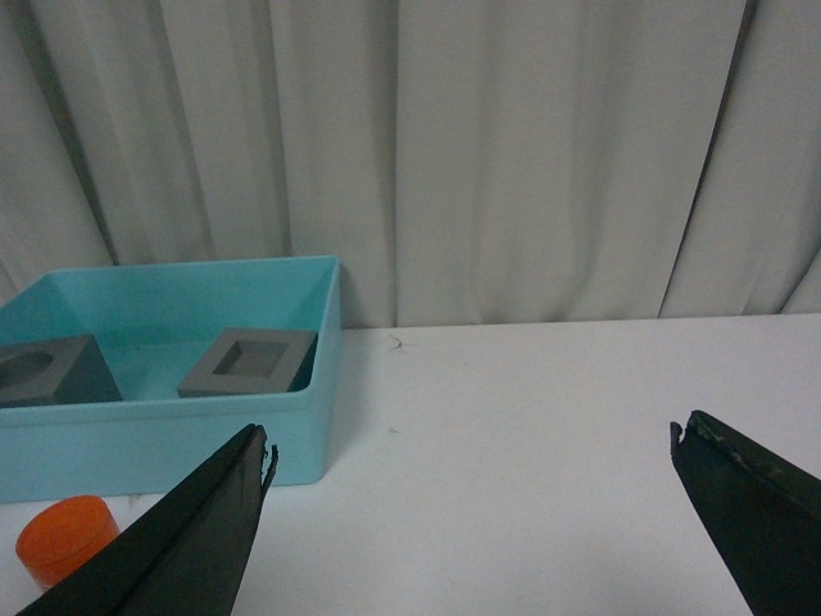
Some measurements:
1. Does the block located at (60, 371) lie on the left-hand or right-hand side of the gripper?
For the block located at (60, 371), it's left.
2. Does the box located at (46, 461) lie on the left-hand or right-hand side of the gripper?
For the box located at (46, 461), it's left.
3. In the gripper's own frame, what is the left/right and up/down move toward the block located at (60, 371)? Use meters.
Move 0.300 m to the left and 0.182 m down.
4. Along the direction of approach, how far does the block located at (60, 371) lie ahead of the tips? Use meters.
The block located at (60, 371): 0.263 m.
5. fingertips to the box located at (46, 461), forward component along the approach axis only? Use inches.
Approx. 7.9 in.
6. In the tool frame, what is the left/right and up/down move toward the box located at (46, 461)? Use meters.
In the gripper's frame, pointing the fingers straight at the box located at (46, 461) calls for a shift of 0.286 m to the left and 0.220 m down.
